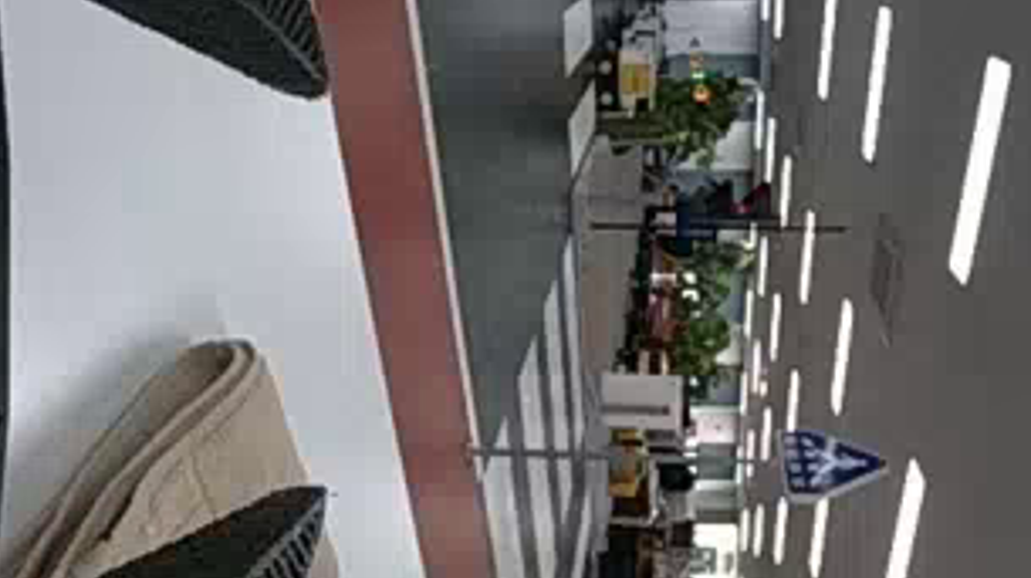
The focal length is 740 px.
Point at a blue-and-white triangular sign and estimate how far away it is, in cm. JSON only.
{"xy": [829, 468], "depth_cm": 334.5}
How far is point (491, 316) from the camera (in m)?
4.17
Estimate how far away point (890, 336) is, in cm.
571.8
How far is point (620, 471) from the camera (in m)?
8.66
